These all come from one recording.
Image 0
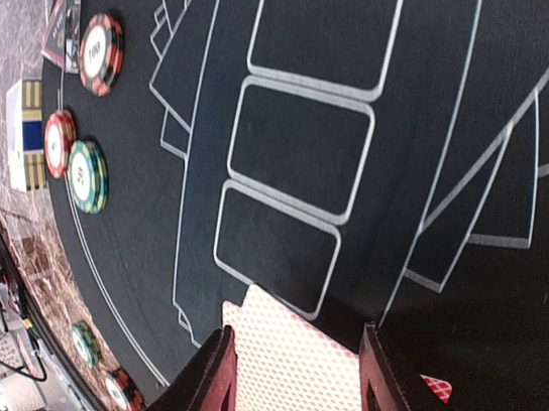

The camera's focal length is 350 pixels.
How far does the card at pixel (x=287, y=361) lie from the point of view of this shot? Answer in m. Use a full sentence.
The range from the camera to the card at pixel (x=287, y=361) is 0.111 m.
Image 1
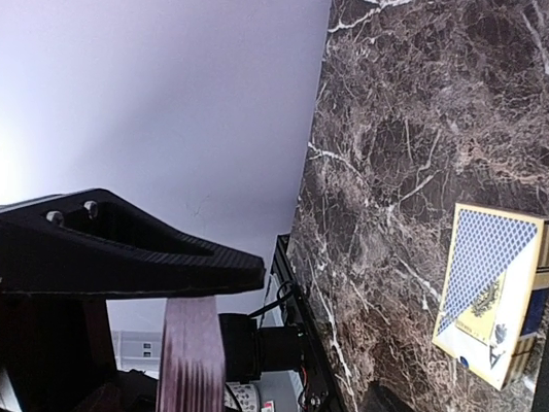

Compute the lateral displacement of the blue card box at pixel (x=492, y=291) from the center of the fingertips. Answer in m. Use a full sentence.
For the fingers to line up with the blue card box at pixel (x=492, y=291), the hand should shift 0.131 m to the right.
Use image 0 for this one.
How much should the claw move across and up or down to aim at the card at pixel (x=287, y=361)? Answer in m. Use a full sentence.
To center the card at pixel (x=287, y=361) on the tool axis, the gripper moves 0.004 m to the left and 0.022 m down.
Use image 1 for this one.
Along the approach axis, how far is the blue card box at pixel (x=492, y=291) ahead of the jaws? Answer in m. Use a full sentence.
Along the gripper's pointing direction, the blue card box at pixel (x=492, y=291) lies ahead of the fingertips by 0.060 m.
